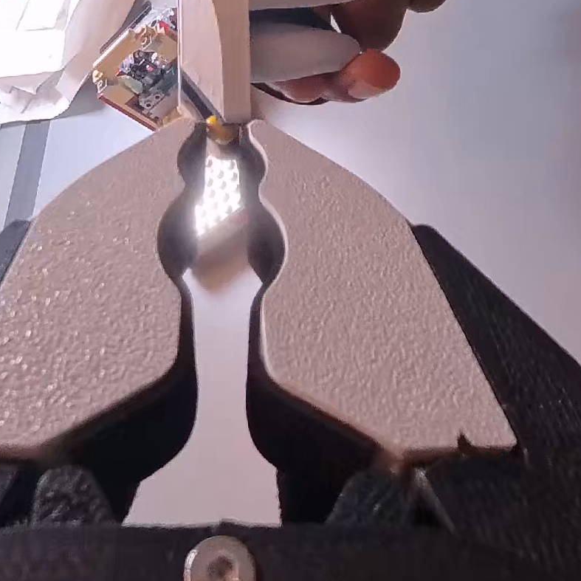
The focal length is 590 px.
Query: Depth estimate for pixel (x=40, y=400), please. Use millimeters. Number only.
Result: 69
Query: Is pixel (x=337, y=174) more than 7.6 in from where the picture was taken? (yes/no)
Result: No.
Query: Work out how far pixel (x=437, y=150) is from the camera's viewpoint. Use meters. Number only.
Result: 0.258
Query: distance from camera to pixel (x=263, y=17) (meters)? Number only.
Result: 0.166
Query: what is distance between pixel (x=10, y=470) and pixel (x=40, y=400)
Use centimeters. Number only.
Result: 0.8
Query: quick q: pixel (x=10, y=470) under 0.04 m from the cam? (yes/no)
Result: No.
